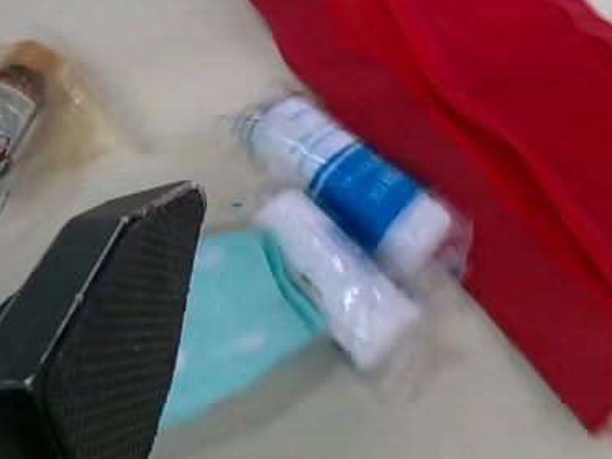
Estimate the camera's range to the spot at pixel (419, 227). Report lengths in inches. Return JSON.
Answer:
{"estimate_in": 9.2}
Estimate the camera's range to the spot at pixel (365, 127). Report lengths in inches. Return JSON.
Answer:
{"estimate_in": 10.8}
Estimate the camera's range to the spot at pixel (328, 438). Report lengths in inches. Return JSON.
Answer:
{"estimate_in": 8.3}
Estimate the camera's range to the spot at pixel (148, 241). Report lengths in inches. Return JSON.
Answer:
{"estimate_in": 3.2}
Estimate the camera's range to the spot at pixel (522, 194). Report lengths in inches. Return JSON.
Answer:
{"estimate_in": 10.2}
